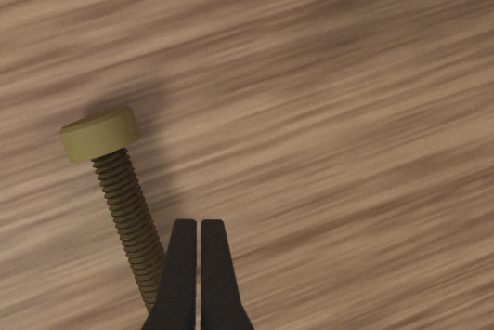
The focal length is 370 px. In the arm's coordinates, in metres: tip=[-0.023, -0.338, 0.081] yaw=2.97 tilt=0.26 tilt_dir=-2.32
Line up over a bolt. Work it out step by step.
Bolt: pixel (120, 189)
Going straight down, the gripper lands at: (175, 163)
Error right in the image ~ -0.024 m
Error up in the image ~ -0.005 m
Image right, in the arm's axes = (cos(yaw), sin(yaw)) = (cos(2.97), sin(2.97)) = (-0.985, 0.171)
Image up, in the arm's axes = (-sin(yaw), cos(yaw)) = (-0.171, -0.985)
Move = error right * image right + error up * image up = -0.024 * (-0.985, 0.171) + (-0.005) * (-0.171, -0.985) = (0.024, 0.001) m
New position = tip + move = (-0.023, -0.338) + (0.024, 0.001) = (0.001, -0.337) m
Length of the move = sqrt(0.024**2 + 0.001**2) = 0.024 m
Lined up to begin with (within 0.02 m)? 0.024 >= 0.02, so no
